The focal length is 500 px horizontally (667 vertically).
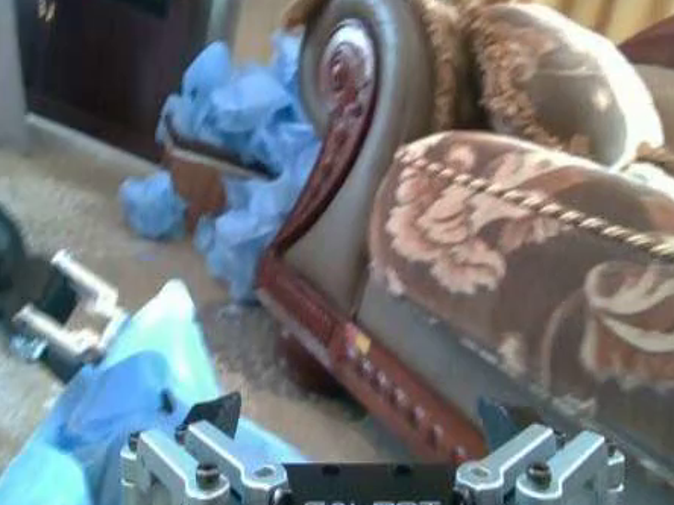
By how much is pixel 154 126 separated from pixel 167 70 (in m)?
0.187

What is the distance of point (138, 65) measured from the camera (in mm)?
2016

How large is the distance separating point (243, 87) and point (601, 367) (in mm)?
1138

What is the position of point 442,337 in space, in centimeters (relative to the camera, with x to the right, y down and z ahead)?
(16.0, 9.7, 75.6)

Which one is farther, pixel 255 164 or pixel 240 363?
pixel 255 164

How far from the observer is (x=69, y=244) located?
1.115m

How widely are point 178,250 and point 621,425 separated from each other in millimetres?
1083

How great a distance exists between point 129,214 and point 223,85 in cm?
39.3

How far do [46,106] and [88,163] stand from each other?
46.2 centimetres

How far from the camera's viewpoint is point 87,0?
6.282 feet

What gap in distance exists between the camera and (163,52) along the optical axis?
6.686 feet

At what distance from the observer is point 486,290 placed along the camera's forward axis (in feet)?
2.029

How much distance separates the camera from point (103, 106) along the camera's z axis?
6.590 feet

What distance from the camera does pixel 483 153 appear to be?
2.209 ft

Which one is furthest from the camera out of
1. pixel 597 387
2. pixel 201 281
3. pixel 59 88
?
pixel 59 88

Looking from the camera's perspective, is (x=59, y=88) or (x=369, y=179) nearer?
(x=369, y=179)

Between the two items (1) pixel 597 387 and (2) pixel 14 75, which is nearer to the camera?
(1) pixel 597 387

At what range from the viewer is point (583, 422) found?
0.538 meters

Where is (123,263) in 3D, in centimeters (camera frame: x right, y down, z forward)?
(-49.9, 1.8, 114.6)

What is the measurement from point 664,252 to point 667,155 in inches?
33.13

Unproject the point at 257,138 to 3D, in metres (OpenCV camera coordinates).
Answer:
(-0.233, -0.249, 1.437)

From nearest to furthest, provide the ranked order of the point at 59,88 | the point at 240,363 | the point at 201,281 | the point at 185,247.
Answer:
the point at 240,363 → the point at 201,281 → the point at 185,247 → the point at 59,88

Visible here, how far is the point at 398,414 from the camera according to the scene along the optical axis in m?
0.790
